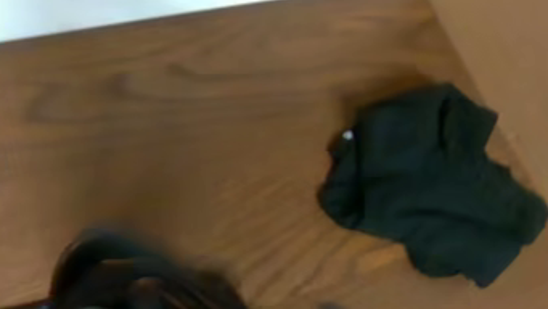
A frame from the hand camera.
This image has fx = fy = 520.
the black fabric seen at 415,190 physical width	21.8 centimeters.
